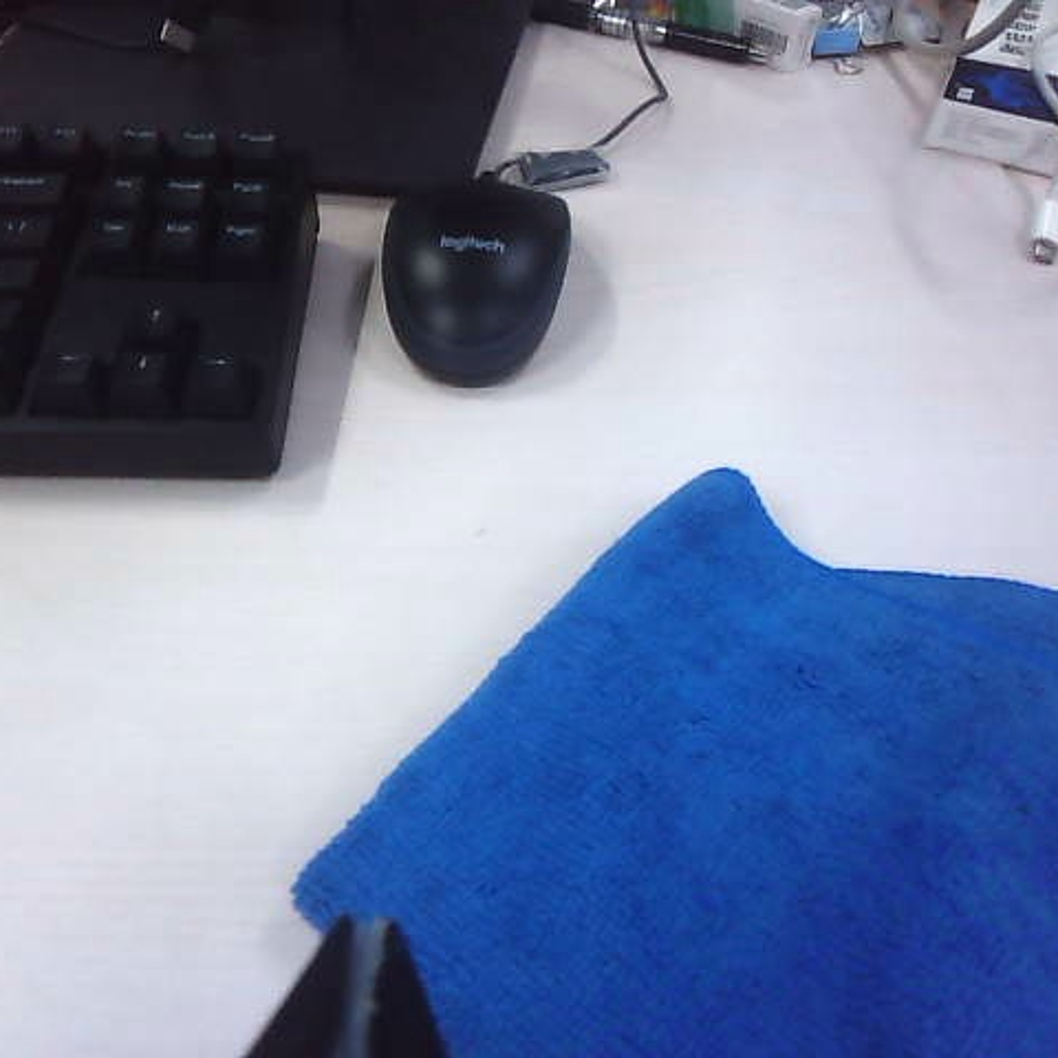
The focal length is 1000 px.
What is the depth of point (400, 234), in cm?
32.4
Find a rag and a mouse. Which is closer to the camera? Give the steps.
Rag: at (774, 792), depth ≈ 19.9 cm
Mouse: at (474, 274), depth ≈ 30.9 cm
Compare the depths: 19.9 < 30.9
Closer to the camera: rag
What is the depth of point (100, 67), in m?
0.456
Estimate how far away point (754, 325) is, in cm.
34.9
